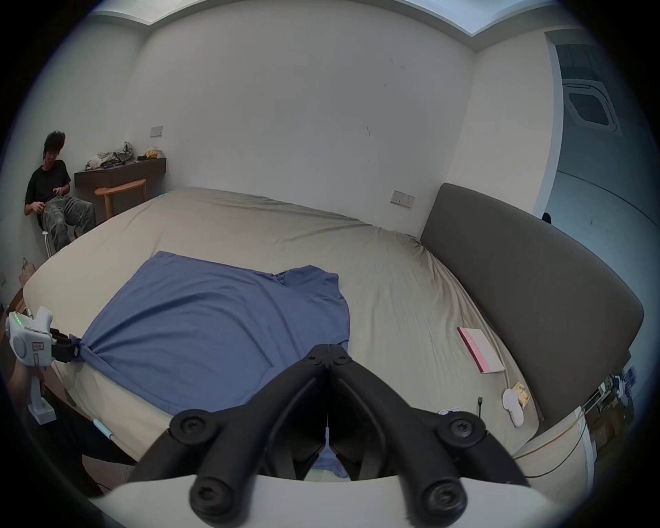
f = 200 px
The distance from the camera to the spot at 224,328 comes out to 15.4 inches.
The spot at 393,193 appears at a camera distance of 52.0 inches.
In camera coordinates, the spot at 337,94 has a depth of 38.4 inches.
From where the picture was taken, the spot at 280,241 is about 32.4 inches away.
